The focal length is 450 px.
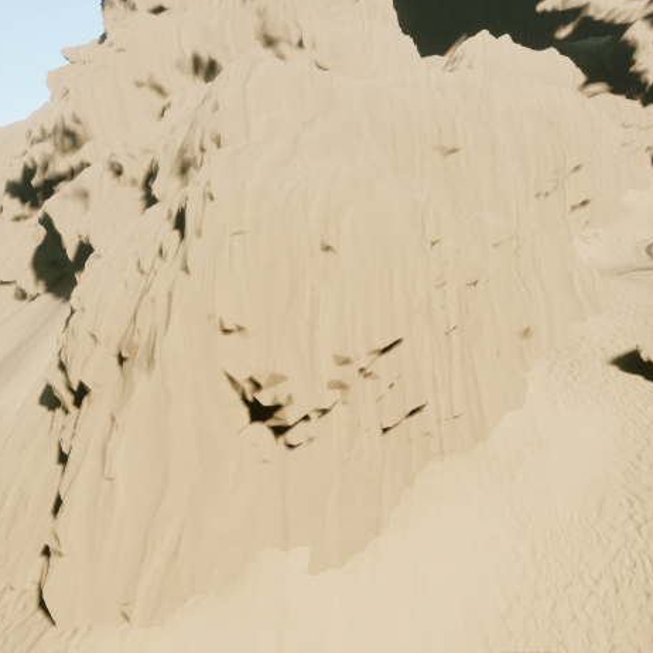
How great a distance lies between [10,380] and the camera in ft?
72.9

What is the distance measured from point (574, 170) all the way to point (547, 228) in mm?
4703

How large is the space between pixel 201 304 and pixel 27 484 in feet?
31.6

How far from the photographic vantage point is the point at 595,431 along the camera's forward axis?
18.2 m

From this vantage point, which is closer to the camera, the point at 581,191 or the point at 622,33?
the point at 581,191

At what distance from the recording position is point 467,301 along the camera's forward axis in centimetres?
1825

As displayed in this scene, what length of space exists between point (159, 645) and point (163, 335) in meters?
7.91

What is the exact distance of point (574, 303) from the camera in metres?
24.6

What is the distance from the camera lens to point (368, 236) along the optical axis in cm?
1446

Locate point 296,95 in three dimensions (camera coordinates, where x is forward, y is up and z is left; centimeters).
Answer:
(2397, 1263, 167)

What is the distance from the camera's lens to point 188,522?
13034 mm

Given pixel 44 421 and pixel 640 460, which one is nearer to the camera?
pixel 640 460

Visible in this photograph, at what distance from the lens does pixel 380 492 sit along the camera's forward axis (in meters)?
14.5

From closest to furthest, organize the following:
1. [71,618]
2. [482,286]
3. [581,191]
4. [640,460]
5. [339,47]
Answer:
1. [71,618]
2. [640,460]
3. [482,286]
4. [581,191]
5. [339,47]

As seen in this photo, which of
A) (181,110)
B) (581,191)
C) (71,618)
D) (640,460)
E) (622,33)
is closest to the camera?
(71,618)

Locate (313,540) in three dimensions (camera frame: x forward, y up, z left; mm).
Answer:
(13385, -6132, 401)

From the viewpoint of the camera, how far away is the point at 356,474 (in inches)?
562

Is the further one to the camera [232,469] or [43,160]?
[43,160]

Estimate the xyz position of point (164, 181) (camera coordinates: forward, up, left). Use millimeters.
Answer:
(22080, 7266, 8094)

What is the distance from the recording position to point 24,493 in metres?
16.2

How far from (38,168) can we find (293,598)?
130ft

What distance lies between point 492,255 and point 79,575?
67.2 feet

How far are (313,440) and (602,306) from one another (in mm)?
19763
